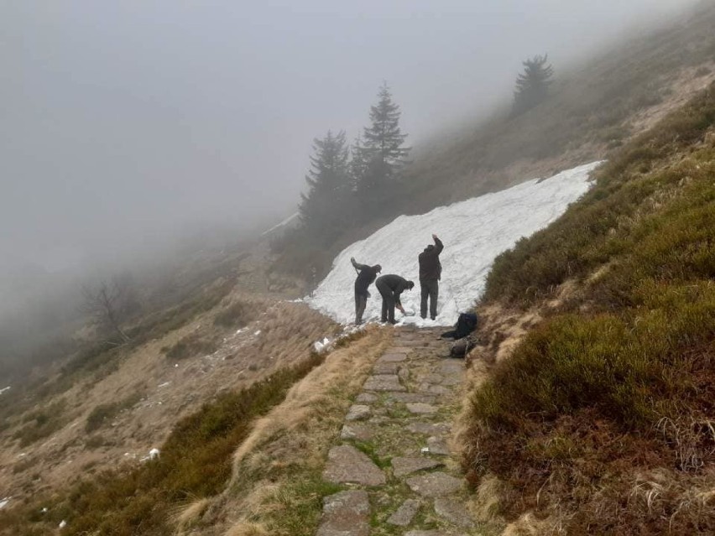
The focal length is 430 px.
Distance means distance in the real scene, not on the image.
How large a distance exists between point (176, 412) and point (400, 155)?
101 feet

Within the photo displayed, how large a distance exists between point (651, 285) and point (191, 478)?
6.08 metres

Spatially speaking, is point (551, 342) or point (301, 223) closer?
point (551, 342)

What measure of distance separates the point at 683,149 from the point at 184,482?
13.4m

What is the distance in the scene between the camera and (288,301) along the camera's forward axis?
2298cm

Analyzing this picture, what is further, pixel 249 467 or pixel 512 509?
pixel 249 467

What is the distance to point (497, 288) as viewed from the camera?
34.3 ft

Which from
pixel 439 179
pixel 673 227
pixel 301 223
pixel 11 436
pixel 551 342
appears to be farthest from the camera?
pixel 301 223

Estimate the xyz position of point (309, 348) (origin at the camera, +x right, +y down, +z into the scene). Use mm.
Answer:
(-1600, 2671, 14344)

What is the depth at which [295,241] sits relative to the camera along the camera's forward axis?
38.2 meters

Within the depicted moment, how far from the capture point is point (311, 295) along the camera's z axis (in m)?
23.1

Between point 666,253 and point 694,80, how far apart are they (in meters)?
22.2

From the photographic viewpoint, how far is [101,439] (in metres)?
13.8

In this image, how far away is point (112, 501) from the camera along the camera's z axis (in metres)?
6.91

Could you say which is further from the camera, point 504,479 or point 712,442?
point 504,479

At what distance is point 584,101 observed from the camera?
30.5 meters

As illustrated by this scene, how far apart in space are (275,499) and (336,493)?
57 cm

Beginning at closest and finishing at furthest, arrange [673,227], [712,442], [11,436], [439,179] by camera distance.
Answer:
[712,442]
[673,227]
[11,436]
[439,179]

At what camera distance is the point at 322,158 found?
41406 mm

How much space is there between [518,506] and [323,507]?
1701 mm

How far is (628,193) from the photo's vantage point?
984 centimetres

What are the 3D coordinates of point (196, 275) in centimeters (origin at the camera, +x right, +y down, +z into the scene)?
(-1662, 78, 4475)

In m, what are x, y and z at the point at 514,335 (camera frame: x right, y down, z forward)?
(2.58, 1.12, 7.10)
